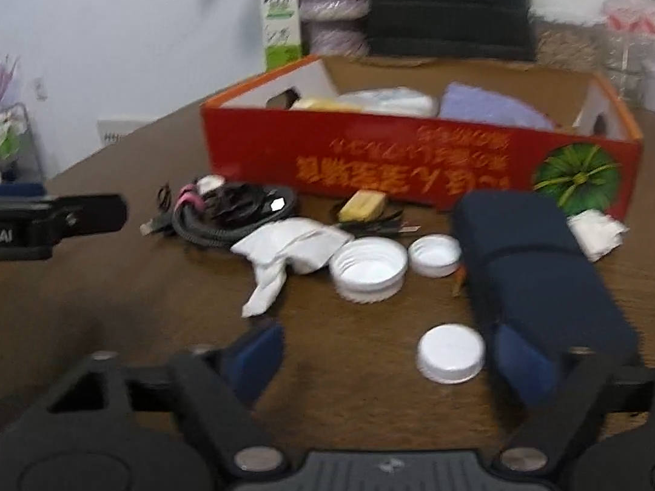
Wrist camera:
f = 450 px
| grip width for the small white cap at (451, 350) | 0.030 meters |
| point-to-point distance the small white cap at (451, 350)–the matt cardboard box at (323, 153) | 0.180 meters |
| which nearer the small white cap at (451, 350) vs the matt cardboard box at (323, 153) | The small white cap |
